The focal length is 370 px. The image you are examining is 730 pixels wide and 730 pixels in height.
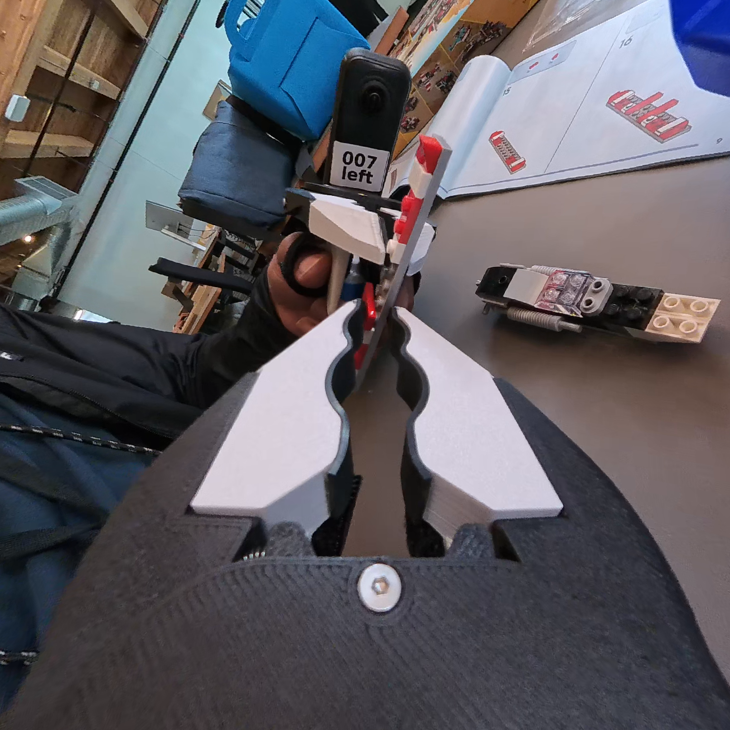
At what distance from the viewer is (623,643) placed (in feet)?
0.156

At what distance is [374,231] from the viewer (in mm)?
136

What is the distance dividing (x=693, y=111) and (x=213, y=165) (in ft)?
3.562

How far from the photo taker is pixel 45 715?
0.047 meters

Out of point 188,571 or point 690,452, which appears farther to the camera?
point 690,452

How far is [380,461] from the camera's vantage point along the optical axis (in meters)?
0.245

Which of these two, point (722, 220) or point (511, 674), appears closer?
point (511, 674)

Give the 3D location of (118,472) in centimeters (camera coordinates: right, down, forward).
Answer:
(-19.5, 8.4, 30.8)

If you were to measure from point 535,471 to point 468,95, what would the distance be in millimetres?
343

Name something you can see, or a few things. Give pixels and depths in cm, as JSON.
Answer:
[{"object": "yellow box", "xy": [478, 20], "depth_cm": 31.9}, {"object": "open instruction booklet", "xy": [606, 104], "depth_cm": 19.6}, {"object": "dark table", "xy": [606, 443], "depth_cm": 13.9}, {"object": "plate", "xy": [427, 194], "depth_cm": 10.8}]

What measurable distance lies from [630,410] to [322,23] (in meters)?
1.155

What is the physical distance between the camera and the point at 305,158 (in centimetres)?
100.3

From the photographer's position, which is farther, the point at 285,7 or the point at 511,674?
the point at 285,7

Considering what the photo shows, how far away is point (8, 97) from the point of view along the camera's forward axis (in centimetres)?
332.5

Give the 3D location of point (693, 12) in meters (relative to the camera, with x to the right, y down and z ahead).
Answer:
(0.113, -0.121, 0.111)

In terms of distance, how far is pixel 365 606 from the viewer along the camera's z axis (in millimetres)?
52

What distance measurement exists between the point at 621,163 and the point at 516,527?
7.96 inches

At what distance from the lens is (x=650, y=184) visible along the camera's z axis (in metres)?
0.160
